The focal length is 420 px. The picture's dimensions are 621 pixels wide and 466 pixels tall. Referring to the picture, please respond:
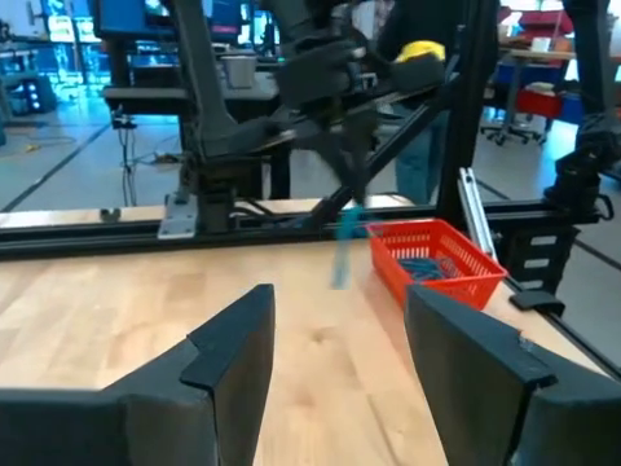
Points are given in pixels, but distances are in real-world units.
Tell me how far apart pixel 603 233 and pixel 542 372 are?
3.121 metres

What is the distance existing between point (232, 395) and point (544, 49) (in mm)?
4636

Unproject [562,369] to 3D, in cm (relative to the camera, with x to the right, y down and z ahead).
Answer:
(3.8, 2.1, 6.3)

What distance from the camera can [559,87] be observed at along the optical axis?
12.741 feet

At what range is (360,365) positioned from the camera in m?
0.393

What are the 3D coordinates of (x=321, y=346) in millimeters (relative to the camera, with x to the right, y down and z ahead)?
(11, 113, 417)

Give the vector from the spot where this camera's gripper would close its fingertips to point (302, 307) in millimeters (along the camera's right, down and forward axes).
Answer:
(-18, 64, 366)

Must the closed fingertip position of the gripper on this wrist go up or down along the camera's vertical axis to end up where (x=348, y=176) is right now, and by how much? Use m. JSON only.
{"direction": "up", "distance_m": 0.069}

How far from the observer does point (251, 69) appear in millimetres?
1101

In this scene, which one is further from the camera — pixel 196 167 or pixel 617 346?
pixel 617 346

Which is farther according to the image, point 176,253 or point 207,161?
point 176,253

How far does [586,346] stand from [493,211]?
0.328 meters

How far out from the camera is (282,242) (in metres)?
0.621

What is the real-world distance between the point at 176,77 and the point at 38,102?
4.753m

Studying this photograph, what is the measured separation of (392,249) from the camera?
568 millimetres

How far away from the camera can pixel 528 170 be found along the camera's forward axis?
3574 millimetres

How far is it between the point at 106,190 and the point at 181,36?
2940 mm

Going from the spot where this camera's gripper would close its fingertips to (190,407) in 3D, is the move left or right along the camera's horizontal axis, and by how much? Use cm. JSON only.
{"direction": "left", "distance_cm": 2.2}

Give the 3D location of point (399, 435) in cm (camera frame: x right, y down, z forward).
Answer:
(6.9, 15.7, 32.4)

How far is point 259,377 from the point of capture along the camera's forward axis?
85 millimetres

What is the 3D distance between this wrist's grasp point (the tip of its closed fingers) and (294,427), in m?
0.258

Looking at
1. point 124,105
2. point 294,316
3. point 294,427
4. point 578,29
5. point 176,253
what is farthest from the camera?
point 124,105

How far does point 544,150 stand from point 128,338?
4.577 metres

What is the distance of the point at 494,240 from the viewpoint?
2.259 ft

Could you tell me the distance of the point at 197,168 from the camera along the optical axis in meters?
0.559

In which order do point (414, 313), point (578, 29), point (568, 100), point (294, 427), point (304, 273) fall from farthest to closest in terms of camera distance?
point (568, 100) > point (578, 29) > point (304, 273) > point (294, 427) > point (414, 313)

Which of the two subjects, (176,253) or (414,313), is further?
(176,253)
